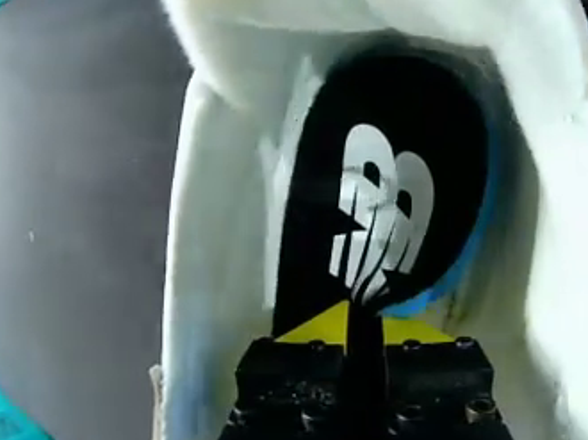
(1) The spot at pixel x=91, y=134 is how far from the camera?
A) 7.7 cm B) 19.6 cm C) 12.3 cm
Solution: B) 19.6 cm
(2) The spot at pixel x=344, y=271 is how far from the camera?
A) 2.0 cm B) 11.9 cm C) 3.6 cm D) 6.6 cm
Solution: B) 11.9 cm
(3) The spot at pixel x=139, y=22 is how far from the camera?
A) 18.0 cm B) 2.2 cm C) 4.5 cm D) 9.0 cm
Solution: A) 18.0 cm
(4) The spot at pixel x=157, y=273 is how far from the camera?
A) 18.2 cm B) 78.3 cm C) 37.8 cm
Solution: A) 18.2 cm
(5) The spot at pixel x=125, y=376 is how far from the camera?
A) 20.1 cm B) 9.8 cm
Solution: A) 20.1 cm
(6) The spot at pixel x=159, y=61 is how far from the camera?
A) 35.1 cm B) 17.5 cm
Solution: B) 17.5 cm
